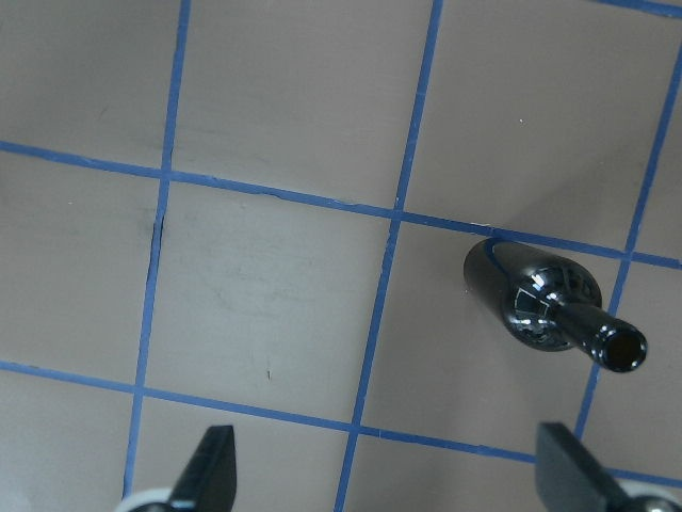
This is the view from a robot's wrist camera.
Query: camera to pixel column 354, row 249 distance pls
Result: 51.2 cm
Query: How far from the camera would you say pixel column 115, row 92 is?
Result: 49.4 cm
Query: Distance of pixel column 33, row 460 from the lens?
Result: 55.6 cm
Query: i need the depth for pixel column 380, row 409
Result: 53.7 cm
